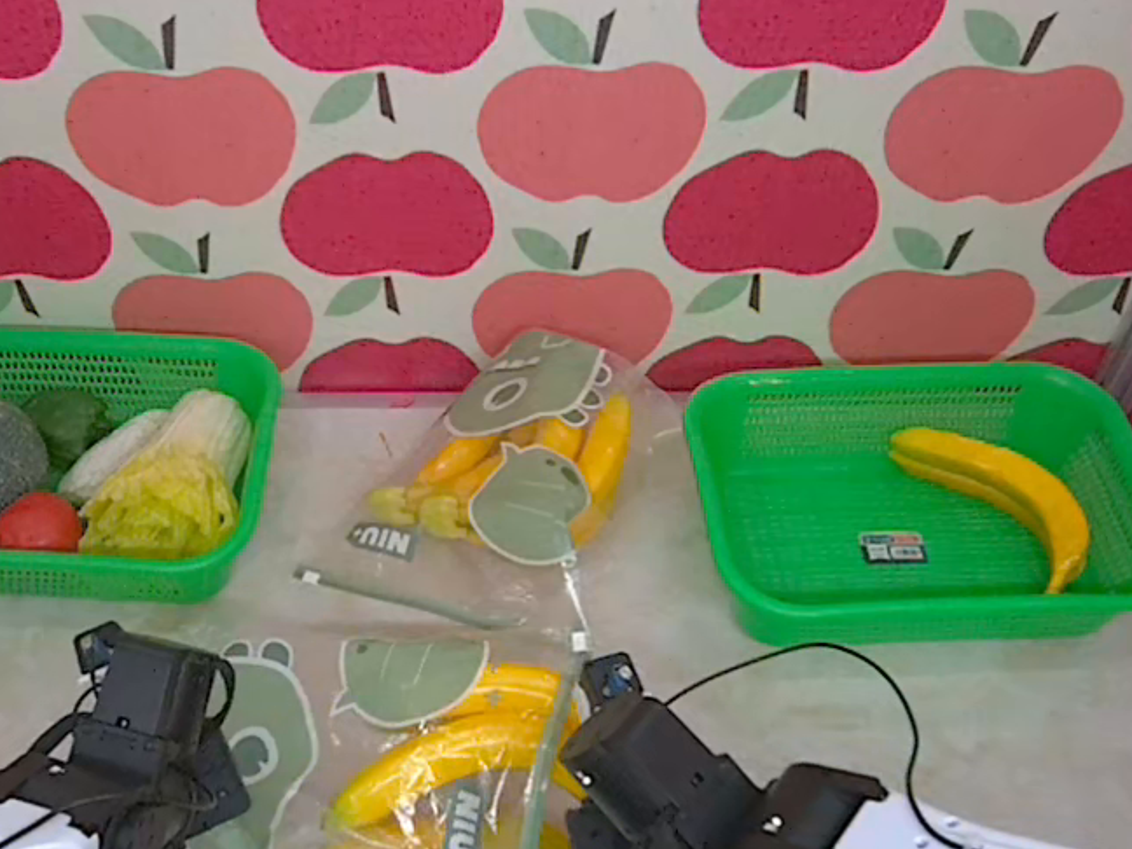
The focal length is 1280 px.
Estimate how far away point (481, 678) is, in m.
0.87
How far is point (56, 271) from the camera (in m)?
1.17
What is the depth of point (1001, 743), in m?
1.00
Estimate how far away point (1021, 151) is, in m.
1.07
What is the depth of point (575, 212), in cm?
112.8
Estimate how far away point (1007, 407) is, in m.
1.15
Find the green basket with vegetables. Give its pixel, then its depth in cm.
(32, 460), 108.0 cm
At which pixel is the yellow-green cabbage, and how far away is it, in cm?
(161, 483), 102.9 cm
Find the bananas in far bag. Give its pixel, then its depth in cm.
(439, 496), 108.9 cm
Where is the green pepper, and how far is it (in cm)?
(67, 421), 115.0 cm
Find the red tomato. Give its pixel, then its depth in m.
(39, 521), 1.058 m
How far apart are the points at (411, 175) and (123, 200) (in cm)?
25.2
